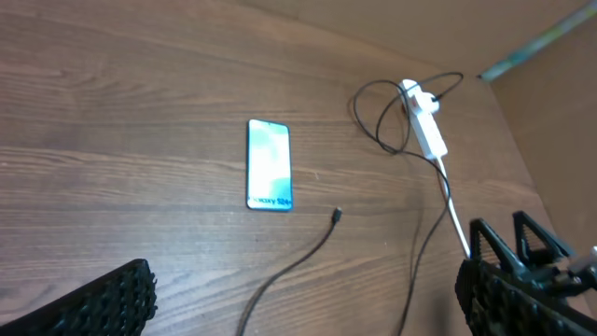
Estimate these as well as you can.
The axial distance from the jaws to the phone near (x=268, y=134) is 16.7 inches.
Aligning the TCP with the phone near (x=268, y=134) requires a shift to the left.
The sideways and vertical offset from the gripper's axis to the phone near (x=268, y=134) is 2.1 inches left and 4.2 inches down.
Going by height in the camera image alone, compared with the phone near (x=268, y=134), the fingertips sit lower.
